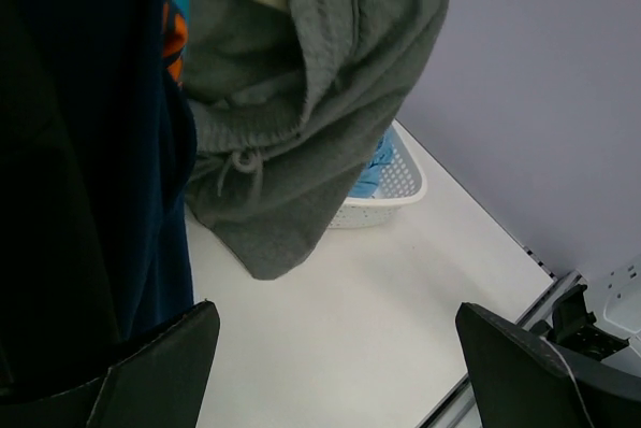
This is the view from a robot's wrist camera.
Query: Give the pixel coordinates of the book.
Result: Not in frame
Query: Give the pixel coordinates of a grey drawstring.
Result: (243,161)
